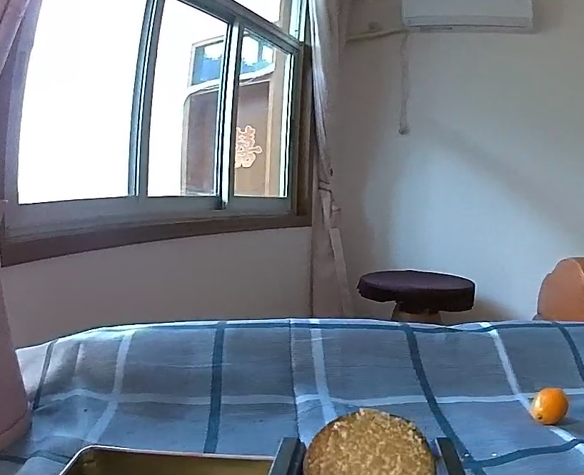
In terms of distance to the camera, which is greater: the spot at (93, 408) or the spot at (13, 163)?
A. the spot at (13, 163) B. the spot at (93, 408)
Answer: A
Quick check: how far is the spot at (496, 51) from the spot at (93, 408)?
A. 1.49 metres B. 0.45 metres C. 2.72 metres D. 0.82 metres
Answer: C
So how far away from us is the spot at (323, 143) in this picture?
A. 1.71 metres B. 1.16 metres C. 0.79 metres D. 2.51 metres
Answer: D
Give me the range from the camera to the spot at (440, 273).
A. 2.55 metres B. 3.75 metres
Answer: A
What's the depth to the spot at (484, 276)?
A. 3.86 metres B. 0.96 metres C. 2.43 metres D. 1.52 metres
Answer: C
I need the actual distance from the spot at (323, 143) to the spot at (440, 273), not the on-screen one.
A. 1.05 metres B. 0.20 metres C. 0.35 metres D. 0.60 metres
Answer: A
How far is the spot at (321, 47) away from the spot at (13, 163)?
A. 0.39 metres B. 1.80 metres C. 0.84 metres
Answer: B
